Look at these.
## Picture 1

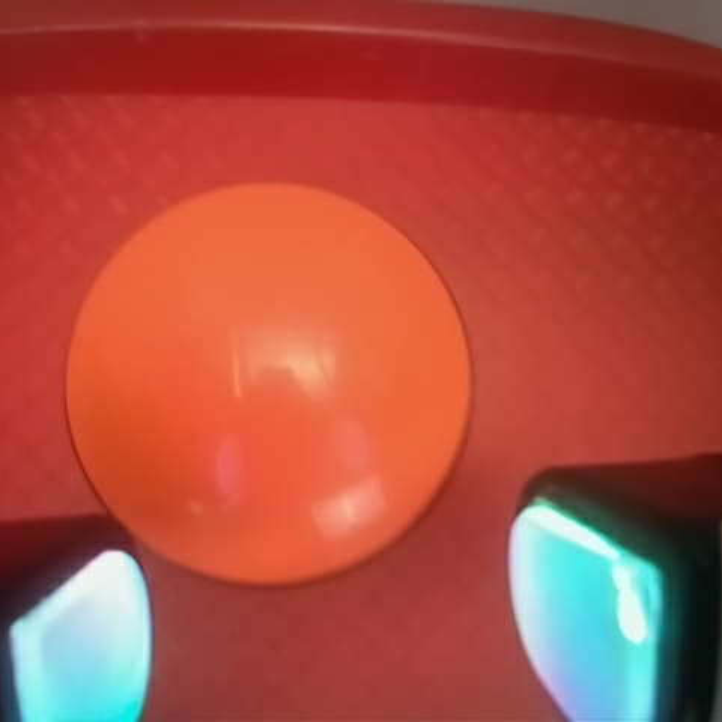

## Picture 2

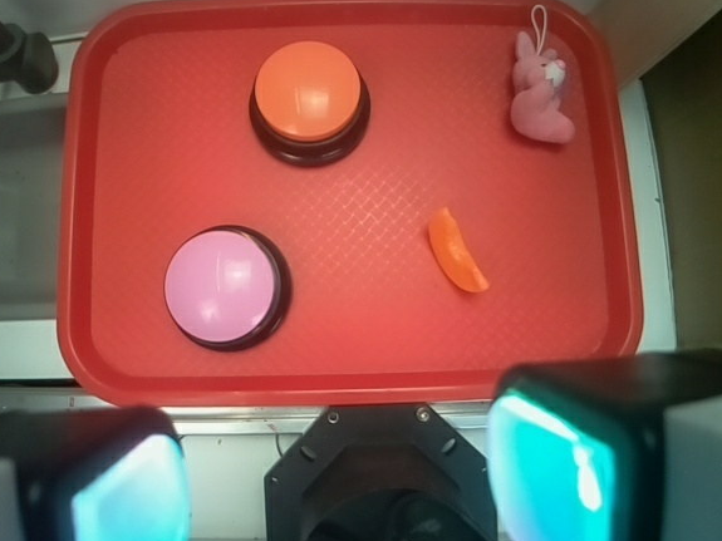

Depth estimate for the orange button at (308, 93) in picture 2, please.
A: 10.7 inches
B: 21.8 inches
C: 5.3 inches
A: 10.7 inches
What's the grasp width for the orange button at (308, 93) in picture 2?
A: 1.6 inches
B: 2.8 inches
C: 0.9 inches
B: 2.8 inches
